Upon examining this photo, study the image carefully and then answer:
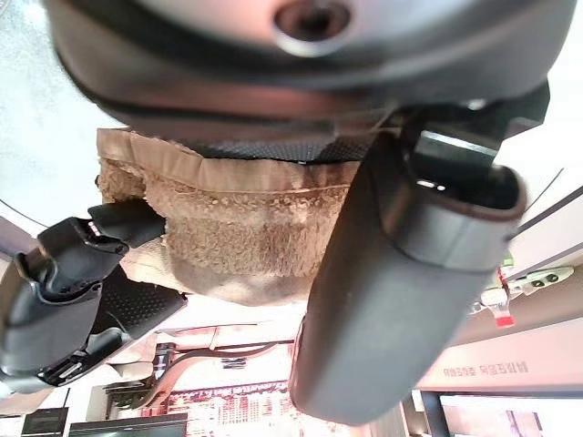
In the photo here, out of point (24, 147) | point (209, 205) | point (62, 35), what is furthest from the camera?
point (24, 147)

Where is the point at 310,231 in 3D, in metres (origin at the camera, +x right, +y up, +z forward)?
(0.002, -0.001, 0.116)

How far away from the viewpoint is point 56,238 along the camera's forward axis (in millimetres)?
136

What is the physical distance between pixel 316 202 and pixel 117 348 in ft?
0.63

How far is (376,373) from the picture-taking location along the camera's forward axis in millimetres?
77

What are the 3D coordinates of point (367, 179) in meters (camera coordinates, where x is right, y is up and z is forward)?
(0.014, 0.012, 0.063)

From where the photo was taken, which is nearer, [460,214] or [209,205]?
[460,214]

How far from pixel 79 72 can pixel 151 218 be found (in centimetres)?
12.2

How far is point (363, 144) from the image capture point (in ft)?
0.23

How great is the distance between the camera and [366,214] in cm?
6.2

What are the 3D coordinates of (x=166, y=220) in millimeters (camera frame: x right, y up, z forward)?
(-78, 5, 154)

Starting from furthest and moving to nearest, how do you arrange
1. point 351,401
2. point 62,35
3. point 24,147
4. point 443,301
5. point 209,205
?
point 24,147 > point 209,205 > point 351,401 > point 443,301 > point 62,35

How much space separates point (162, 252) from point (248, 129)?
136mm

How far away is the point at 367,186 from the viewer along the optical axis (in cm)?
6.3

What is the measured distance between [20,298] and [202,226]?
0.09m

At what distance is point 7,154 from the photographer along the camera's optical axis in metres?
0.78

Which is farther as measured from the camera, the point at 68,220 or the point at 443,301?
the point at 68,220

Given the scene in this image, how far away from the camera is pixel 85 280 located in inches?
5.78

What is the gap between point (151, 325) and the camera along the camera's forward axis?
0.21 meters

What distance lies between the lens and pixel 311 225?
0.374 feet

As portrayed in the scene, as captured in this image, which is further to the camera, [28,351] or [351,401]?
[28,351]

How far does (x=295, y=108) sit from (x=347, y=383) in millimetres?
76

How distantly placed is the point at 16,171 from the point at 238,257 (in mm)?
1131
